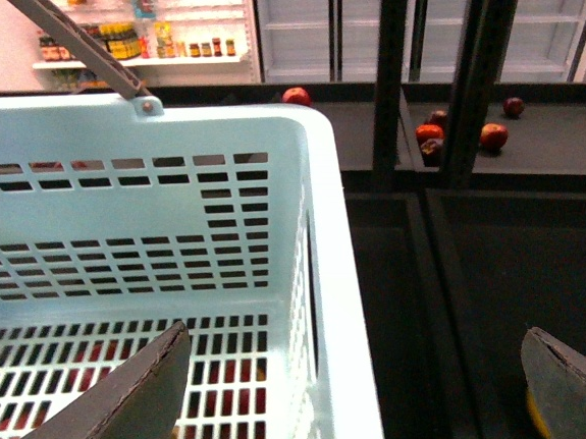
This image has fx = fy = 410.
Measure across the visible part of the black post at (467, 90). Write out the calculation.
Physical span ~ 6.7 cm
Edge pixels: (453, 87), (490, 95)
Span in the image = sqrt((490 - 453)**2 + (95 - 87)**2) = 38 px
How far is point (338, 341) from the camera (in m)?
0.151
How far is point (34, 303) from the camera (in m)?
0.364
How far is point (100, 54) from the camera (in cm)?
23.6
